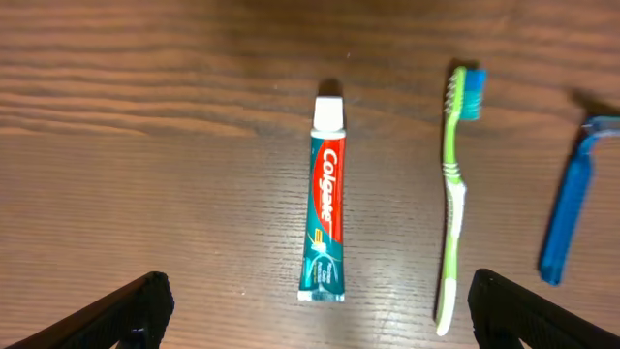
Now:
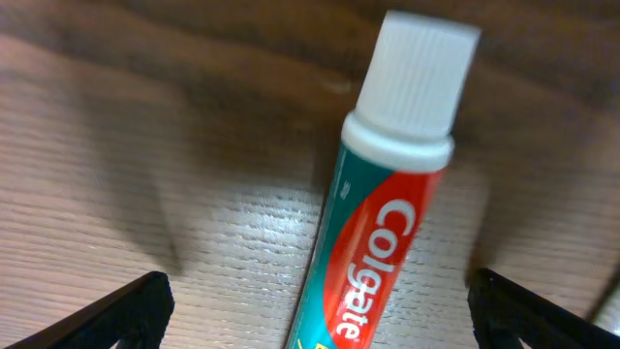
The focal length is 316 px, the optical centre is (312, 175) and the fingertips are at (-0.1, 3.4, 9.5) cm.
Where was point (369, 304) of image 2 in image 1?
[331, 199]
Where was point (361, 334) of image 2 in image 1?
[332, 218]
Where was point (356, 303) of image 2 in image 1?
[325, 199]
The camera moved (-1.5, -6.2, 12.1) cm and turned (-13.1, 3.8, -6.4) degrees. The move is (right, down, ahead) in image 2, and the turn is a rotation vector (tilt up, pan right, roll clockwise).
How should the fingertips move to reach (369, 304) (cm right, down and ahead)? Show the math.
Same point in image 1: (331, 199)
Lens distortion: small
Corrected for the turn = (331, 199) rotated by (13.1, -3.8, 6.4) degrees = (311, 127)
Shift in y = 127 - 304 = -177 px
Pixels from centre = 127 - 175 = -48 px
Depth = (focal length * move down - pixels from centre * move ahead) / shift = (316 * (-6.2) - (-48) * 12.1) / (-177) = (-1959.2 - (-580.8)) / (-177) = -1378.4 / (-177) = 7.8 cm
Right of the camera = (x - centre x) * depth / focal length = (369 - 312) * 7.8 / 316 = 1.4 cm
Down from the camera = (y - centre y) * depth / focal length = (304 - 175) * 7.8 / 316 = 3.2 cm
From the fingertips = (right, down, depth) - fingertips = (1.4, 3.2, 7.8) - (-0.1, 3.4, 9.5) = (1.5, -0.2, -1.7) cm
Is that point where the fingertips would close? yes
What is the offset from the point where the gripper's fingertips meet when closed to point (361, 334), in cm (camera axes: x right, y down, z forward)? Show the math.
Same point in image 1: (332, 218)
Lens distortion: small
Corrected for the turn = (332, 218) rotated by (13.1, -3.8, 6.4) degrees = (310, 146)
Shift in y = 146 - 334 = -188 px
Pixels from centre = 146 - 175 = -29 px
Depth = (focal length * move down - pixels from centre * move ahead) / shift = (316 * (-6.2) - (-29) * 12.1) / (-188) = (-1959.2 - (-350.9)) / (-188) = -1608.3 / (-188) = 8.6 cm
Right of the camera = (x - centre x) * depth / focal length = (361 - 312) * 8.6 / 316 = 1.3 cm
Down from the camera = (y - centre y) * depth / focal length = (334 - 175) * 8.6 / 316 = 4.3 cm
From the fingertips = (right, down, depth) - fingertips = (1.3, 4.3, 8.6) - (-0.1, 3.4, 9.5) = (1.4, 0.9, -0.9) cm
Is that point where the fingertips would close? yes
